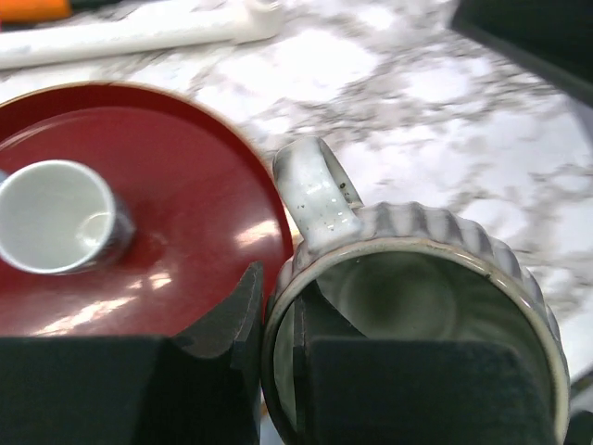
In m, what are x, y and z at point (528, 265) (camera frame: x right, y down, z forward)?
(0.235, 0.040, 0.369)

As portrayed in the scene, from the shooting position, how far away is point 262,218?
1.071ft

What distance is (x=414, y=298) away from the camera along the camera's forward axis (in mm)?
147

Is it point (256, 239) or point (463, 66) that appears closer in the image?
point (256, 239)

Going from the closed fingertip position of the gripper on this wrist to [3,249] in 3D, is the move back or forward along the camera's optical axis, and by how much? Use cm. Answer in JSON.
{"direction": "forward", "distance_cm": 5.9}

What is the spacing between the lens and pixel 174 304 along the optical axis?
30.3 cm

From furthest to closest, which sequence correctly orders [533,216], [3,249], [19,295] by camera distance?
1. [533,216]
2. [19,295]
3. [3,249]

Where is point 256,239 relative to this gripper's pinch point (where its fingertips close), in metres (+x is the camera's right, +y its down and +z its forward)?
(-0.032, -0.008, 0.173)

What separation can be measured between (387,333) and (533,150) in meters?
0.349

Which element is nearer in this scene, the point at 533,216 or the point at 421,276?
the point at 421,276

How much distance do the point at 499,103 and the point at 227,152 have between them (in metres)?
0.300

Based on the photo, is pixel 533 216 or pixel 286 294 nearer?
pixel 286 294

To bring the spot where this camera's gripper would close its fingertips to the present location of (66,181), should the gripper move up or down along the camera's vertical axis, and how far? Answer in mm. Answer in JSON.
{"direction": "up", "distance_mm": 49}

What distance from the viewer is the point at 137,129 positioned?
32.0 centimetres

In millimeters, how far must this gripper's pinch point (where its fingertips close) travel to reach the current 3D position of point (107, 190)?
140

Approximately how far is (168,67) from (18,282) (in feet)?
0.734

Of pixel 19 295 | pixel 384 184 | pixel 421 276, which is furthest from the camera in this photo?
pixel 384 184

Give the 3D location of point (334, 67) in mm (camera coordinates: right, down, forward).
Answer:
(35, -162, 367)

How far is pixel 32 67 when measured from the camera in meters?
0.315

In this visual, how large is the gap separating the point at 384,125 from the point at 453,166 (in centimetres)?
8.3

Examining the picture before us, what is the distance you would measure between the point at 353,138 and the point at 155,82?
194 mm

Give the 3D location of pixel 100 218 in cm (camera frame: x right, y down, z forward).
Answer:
(-16.5, -0.7, 29.9)

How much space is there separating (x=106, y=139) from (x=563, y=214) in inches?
18.24

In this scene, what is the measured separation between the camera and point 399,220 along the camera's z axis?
0.109m

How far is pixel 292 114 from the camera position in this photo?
0.351m

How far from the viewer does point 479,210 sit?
369 millimetres

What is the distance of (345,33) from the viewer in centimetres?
37.5
